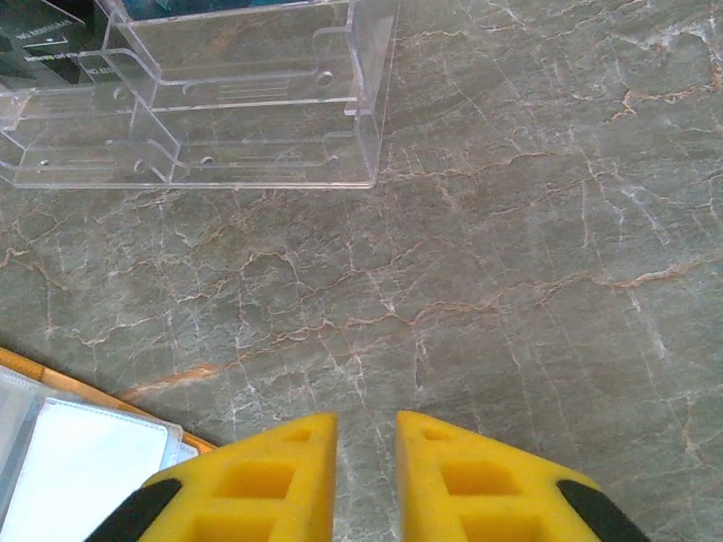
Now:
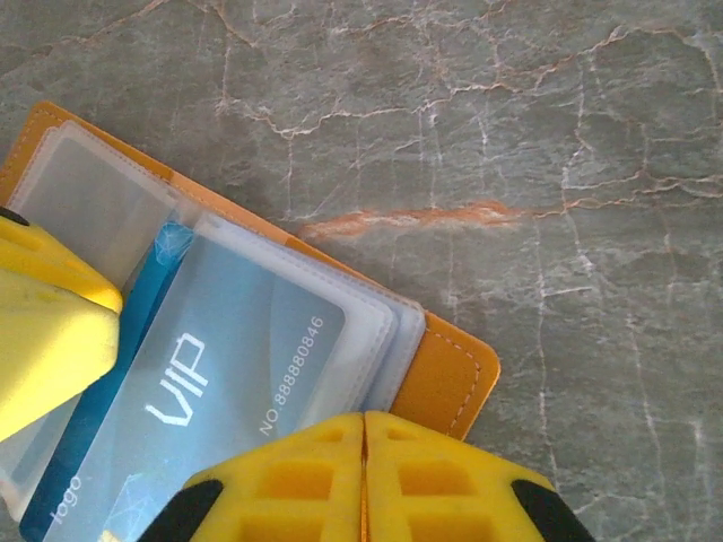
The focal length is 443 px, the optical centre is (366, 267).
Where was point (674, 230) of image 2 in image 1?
[288, 361]
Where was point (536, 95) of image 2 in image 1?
[219, 297]
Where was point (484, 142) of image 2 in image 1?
[196, 330]
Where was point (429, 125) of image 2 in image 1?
[168, 325]
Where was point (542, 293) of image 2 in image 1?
[233, 410]
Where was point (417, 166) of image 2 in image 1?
[165, 350]
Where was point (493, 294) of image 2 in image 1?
[210, 417]
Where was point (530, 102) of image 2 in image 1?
[216, 302]
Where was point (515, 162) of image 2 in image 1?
[213, 338]
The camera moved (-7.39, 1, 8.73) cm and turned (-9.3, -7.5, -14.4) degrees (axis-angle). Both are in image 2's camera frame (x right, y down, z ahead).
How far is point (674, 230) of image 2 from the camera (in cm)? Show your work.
In image 1: (288, 361)
Lens distortion: small
Corrected for the turn = (288, 361) rotated by (9.3, 7.5, 14.4) degrees = (336, 273)
Parallax in x = 336 - 674 = -338 px
Pixels from centre = 336 - 366 = -30 px
Depth = (focal length * move right - pixels from centre * move ahead) / parallax = (443 * (-7.39) - (-30) * 8.73) / (-338) = (-3273.77 - (-261.9)) / (-338) = -3011.87 / (-338) = 8.9 cm
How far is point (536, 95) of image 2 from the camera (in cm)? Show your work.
In image 1: (219, 297)
Lens distortion: small
Corrected for the turn = (219, 297) rotated by (9.3, 7.5, 14.4) degrees = (286, 196)
Parallax in x = 286 - 536 = -250 px
Pixels from centre = 286 - 366 = -80 px
Depth = (focal length * move right - pixels from centre * move ahead) / parallax = (443 * (-7.39) - (-80) * 8.73) / (-250) = (-3273.77 - (-698.4)) / (-250) = -2575.37 / (-250) = 10.3 cm
